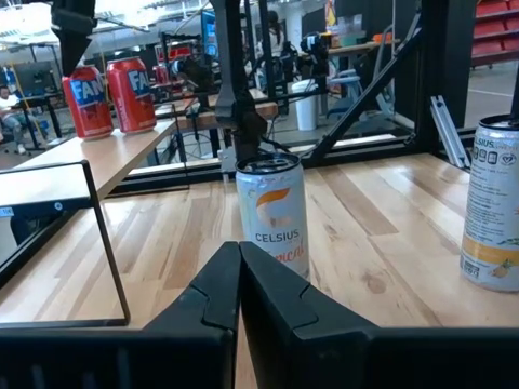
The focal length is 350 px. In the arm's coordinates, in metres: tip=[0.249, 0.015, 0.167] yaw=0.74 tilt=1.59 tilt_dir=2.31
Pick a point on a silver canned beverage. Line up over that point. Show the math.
Silver canned beverage: at (269, 173)
Where the gripper would land: below the image
Error right in the image ≈ 0.034 m
Error up in the image ≈ 0.174 m
Image right, in the arm's axes = (cos(yaw), sin(yaw)) = (cos(0.74), sin(0.74)) = (0.738, 0.674)
Image up, in the arm's axes = (-sin(yaw), cos(yaw)) = (-0.674, 0.738)
Move = error right × image right + error up × image up = 0.034 × (0.738, 0.674) + 0.174 × (-0.674, 0.738) = (-0.092, 0.151) m
Goal = tip + move = (0.249, 0.015) + (-0.092, 0.151) = (0.157, 0.166) m
Length of the move = √((-0.092)² + 0.151²) = 0.177 m
Lined up before moving (within 0.02 m)? 0.177 ≥ 0.02, so no
